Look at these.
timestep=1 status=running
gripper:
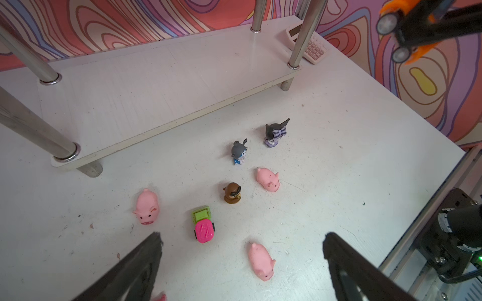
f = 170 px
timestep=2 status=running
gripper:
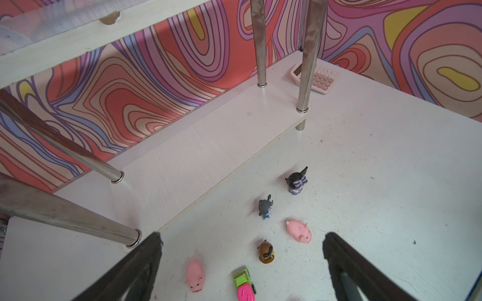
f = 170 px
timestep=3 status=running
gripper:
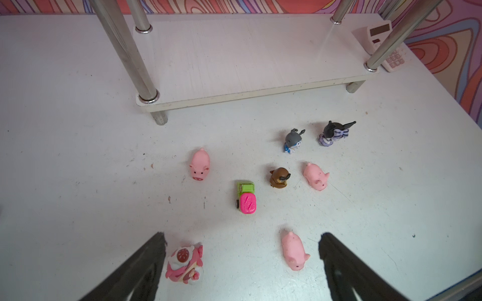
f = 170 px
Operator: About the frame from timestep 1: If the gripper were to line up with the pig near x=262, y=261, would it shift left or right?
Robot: right
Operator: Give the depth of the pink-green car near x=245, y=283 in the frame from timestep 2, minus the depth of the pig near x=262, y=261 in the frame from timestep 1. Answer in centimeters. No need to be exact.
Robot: 4 centimetres
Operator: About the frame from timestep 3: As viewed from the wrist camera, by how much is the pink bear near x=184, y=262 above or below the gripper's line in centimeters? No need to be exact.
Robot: down by 10 centimetres
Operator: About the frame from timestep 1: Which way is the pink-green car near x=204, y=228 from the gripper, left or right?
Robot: left
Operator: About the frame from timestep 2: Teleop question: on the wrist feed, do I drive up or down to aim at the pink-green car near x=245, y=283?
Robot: down
